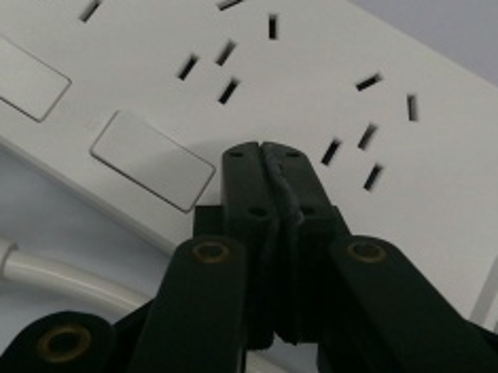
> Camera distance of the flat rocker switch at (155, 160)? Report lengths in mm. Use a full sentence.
From where the picture was taken, the flat rocker switch at (155, 160) is about 115 mm away.
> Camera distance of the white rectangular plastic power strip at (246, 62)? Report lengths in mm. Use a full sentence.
From where the picture was taken, the white rectangular plastic power strip at (246, 62) is about 123 mm away.
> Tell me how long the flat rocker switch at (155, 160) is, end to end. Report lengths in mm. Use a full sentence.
The longest measurement of the flat rocker switch at (155, 160) is around 29 mm.
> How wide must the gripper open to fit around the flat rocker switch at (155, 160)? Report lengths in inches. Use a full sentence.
The true width of the flat rocker switch at (155, 160) is 0.5 in.
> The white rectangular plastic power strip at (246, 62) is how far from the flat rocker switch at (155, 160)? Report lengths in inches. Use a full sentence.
A string stretched from the flat rocker switch at (155, 160) to the white rectangular plastic power strip at (246, 62) would measure 1.4 in.
